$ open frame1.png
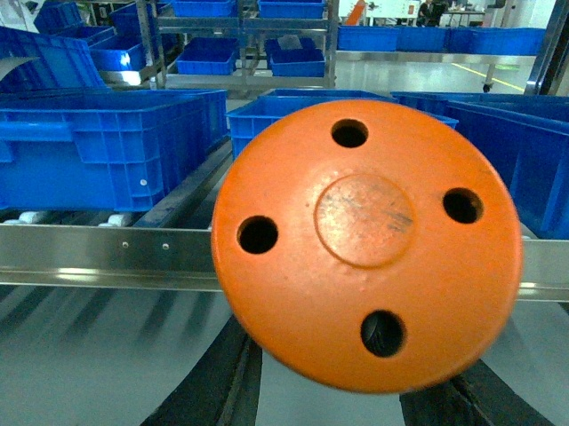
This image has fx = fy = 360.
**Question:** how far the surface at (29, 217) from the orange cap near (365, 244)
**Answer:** Around 0.664 metres.

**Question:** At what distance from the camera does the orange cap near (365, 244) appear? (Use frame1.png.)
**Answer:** Around 0.074 metres.

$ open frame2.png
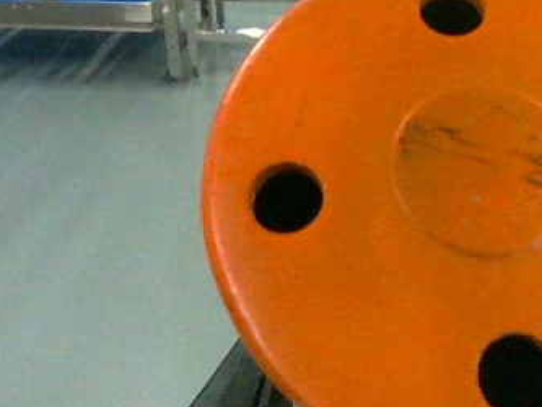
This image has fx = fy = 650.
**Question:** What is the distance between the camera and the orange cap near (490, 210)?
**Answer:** Around 0.075 metres.

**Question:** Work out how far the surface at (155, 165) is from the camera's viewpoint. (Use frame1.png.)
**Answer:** Around 0.584 metres.

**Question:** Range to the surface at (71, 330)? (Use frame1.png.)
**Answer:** Around 0.842 metres.

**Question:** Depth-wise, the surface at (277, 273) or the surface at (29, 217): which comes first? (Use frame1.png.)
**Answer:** The surface at (277, 273).

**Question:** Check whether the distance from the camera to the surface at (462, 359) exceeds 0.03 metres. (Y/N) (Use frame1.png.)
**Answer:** Y.

